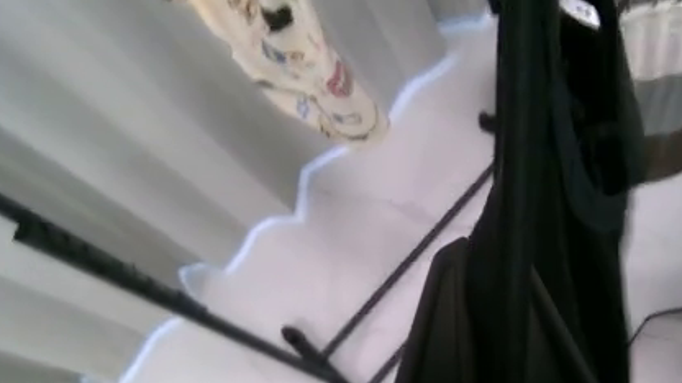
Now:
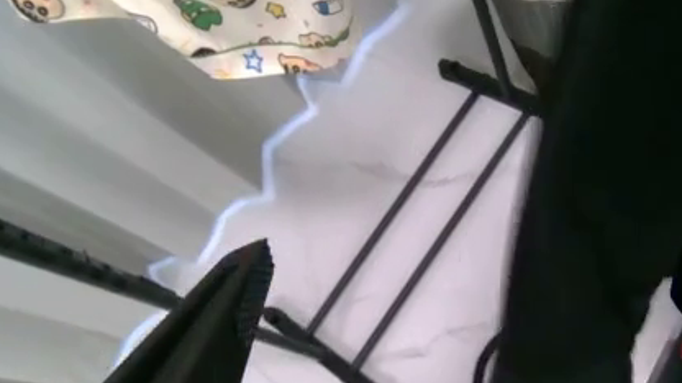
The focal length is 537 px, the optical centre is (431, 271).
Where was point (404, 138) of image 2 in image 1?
[437, 181]
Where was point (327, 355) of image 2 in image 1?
[337, 381]
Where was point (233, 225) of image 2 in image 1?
[263, 240]
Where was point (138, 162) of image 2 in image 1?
[187, 177]
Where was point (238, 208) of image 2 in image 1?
[269, 225]
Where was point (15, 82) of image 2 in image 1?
[91, 97]
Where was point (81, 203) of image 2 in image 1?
[130, 209]
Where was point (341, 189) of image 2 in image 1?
[372, 222]
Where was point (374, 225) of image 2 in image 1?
[398, 260]
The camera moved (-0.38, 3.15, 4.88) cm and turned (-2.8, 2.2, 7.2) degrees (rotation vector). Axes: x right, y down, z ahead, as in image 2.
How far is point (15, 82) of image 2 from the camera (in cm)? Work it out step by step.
Match in image 1: (91, 97)
Lens distortion: small
Without the rotation = (91, 97) rotated by (2.8, -2.2, -7.2) degrees = (34, 110)
Disparity in y = 110 - 82 = 28 px
Pixels from centre = 110 - 271 = -161 px
Depth = (focal length · move down - pixels from centre · move ahead) / disparity = (537 · 3.15 - (-161) · 4.88) / 28 = (1691.55 - (-785.68)) / 28 = 2477.23 / 28 = 88.5 cm
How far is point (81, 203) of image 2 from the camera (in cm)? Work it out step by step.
Match in image 1: (130, 209)
Lens distortion: small
Without the rotation = (130, 209) rotated by (2.8, -2.2, -7.2) degrees = (93, 221)
Disparity in y = 221 - 203 = 18 px
Pixels from centre = 221 - 271 = -50 px
Depth = (focal length · move down - pixels from centre · move ahead) / disparity = (537 · 3.15 - (-50) · 4.88) / 18 = (1691.55 - (-244)) / 18 = 1935.55 / 18 = 107.5 cm
